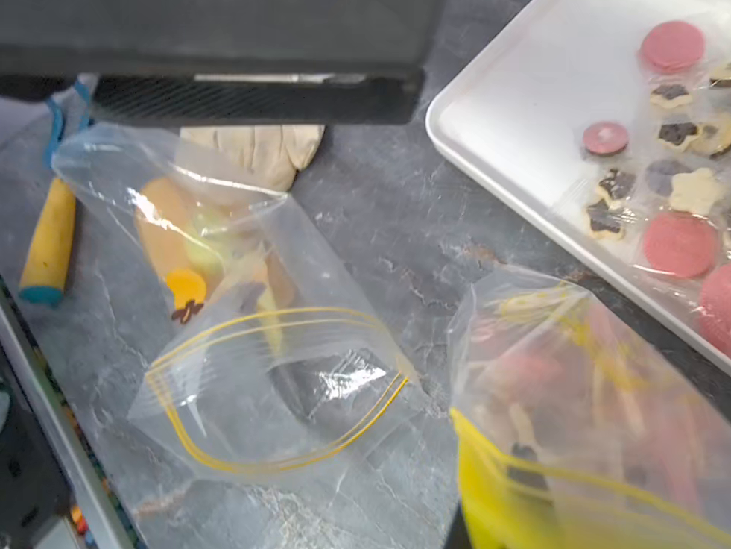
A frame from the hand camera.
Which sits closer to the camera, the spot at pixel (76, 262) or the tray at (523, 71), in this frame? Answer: The tray at (523, 71).
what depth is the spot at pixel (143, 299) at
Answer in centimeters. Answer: 42.9 cm.
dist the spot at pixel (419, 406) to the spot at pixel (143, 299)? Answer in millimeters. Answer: 229 mm.
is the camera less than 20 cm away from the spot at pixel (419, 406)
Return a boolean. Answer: False
